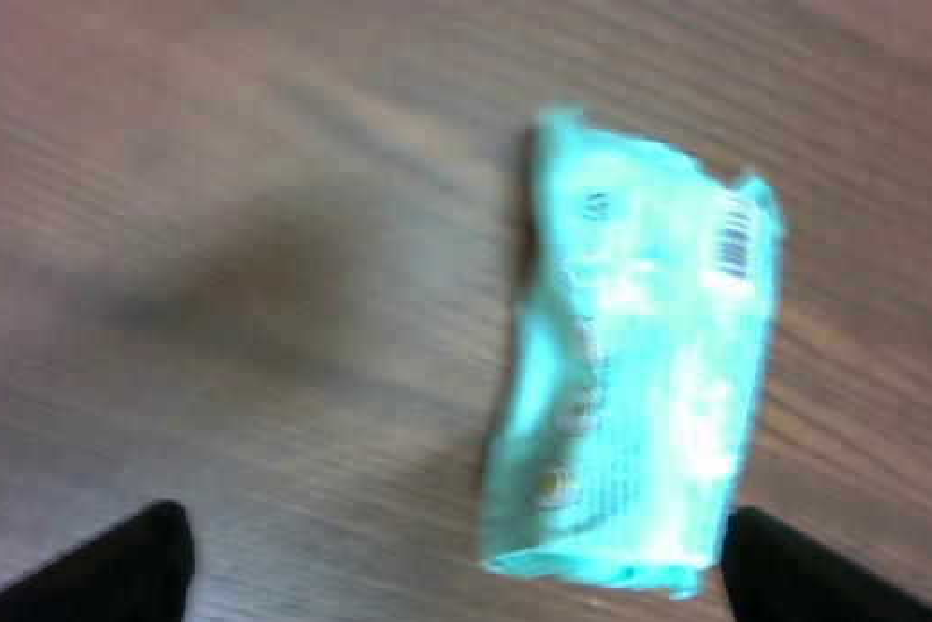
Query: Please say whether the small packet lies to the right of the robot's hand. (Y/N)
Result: Y.
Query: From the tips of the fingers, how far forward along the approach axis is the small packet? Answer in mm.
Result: About 55 mm.
